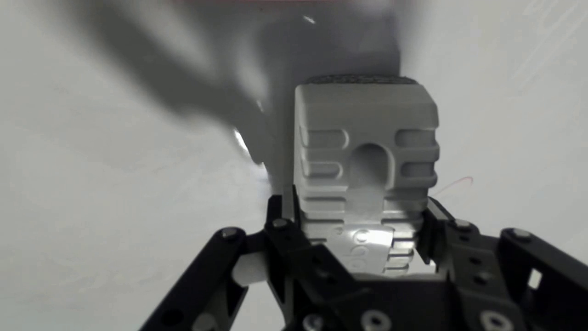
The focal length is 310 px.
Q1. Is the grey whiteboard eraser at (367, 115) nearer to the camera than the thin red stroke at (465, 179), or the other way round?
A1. The grey whiteboard eraser.

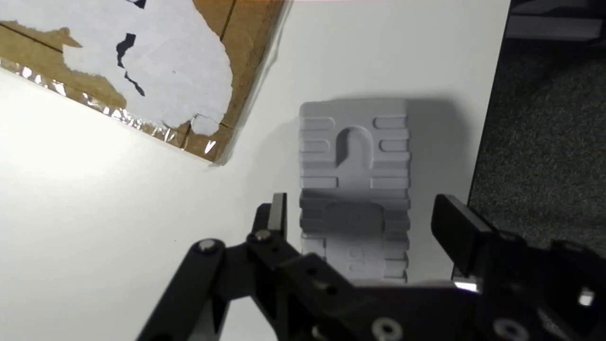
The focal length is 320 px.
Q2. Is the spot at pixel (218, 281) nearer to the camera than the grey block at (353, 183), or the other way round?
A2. The spot at pixel (218, 281).

